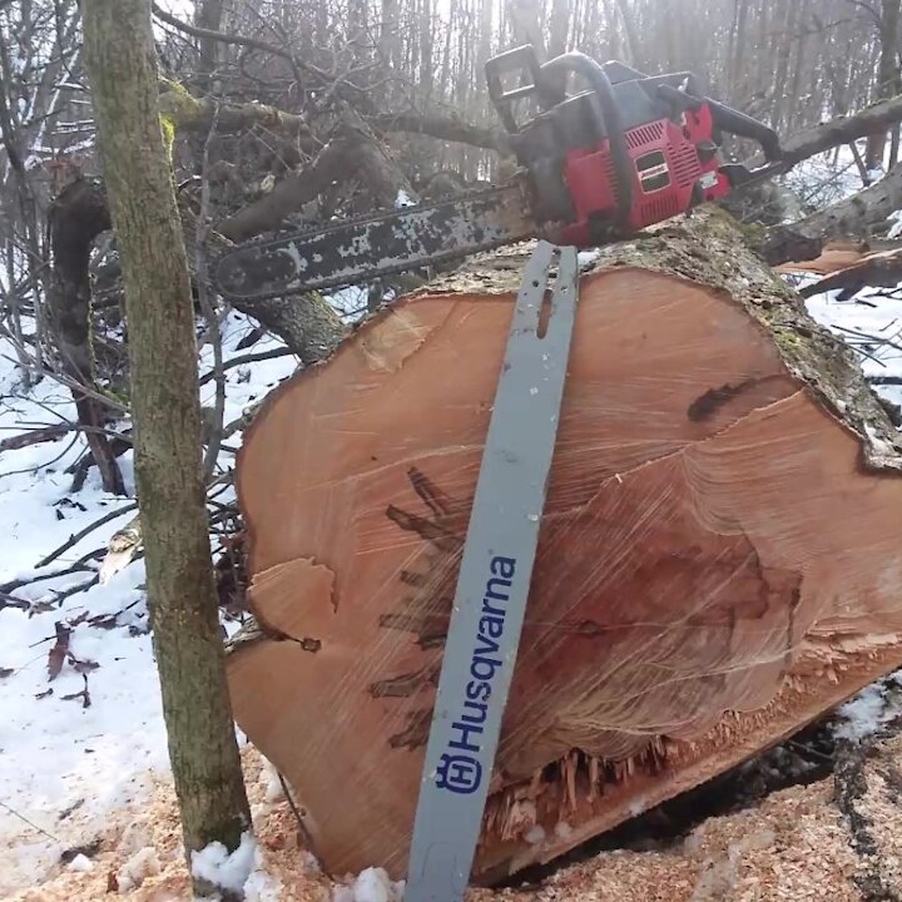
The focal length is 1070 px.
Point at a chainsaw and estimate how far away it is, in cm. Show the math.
Pixel: (554, 184)
Opposite edges: (218, 286), (742, 113)
Size in pixels = √((742 - 218)² + (286 - 113)²) = 552 px
Real size ≈ 85.7 cm
Distance = focal length × real size / size in pixels = 1070 × 85.7 / 552 = 166.1 cm
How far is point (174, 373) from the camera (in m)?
1.079
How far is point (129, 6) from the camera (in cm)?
101.2
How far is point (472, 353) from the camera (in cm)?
118.6
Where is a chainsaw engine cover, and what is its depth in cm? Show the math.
Pixel: (591, 163)
Opposite edges: (529, 187), (713, 132)
Size in pixels = √((713 - 529)² + (187 - 132)²) = 192 px
Real size ≈ 30.0 cm
Distance = focal length × real size / size in pixels = 1070 × 30.0 / 192 = 167.2 cm
